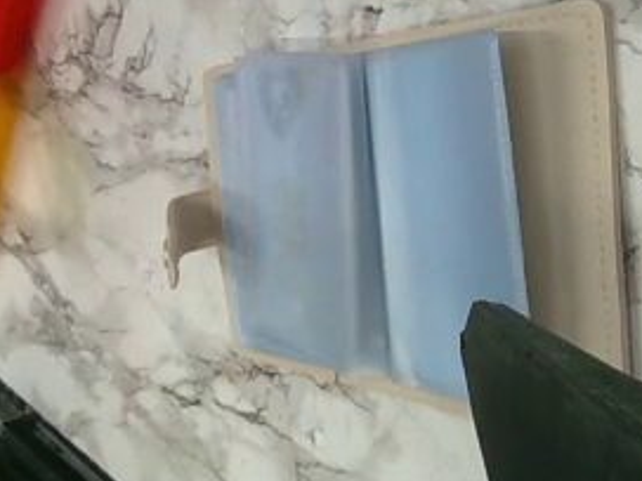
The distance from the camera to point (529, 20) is 22.2 cm.
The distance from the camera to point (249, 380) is 34.2 cm.
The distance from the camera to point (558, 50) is 21.7 cm.
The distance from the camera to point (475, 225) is 22.9 cm.
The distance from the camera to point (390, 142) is 25.5 cm.
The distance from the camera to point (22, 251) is 49.0 cm.
